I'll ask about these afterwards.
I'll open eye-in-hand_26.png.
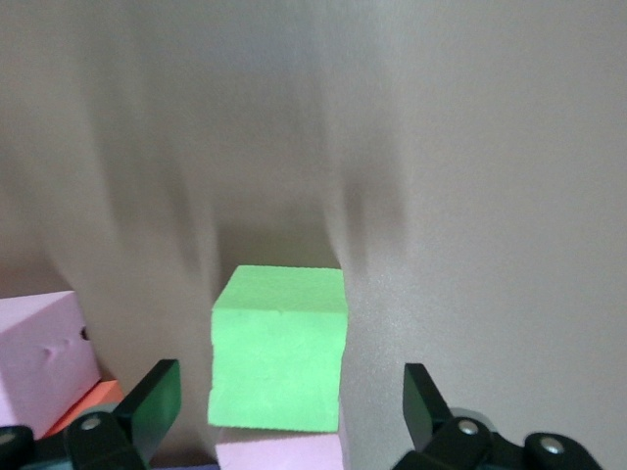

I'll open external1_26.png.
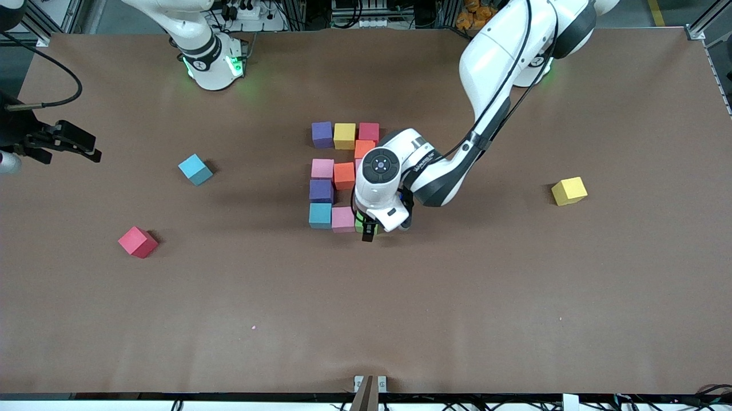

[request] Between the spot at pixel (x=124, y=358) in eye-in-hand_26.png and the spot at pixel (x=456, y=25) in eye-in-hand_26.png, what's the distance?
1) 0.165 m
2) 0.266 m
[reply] 2
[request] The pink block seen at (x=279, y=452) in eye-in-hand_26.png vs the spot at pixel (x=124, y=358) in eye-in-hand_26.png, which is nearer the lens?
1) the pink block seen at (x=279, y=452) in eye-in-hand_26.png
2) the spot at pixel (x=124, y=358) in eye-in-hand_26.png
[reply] 1
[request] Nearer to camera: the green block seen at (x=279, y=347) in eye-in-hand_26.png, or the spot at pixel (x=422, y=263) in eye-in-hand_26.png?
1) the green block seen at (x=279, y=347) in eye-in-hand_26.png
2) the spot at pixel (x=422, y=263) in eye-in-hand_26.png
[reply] 1
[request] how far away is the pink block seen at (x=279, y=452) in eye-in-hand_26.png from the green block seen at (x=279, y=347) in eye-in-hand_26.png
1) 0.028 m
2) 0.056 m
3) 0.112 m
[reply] 2
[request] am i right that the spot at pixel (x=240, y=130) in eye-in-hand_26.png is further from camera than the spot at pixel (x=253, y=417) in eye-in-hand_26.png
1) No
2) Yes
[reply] 2
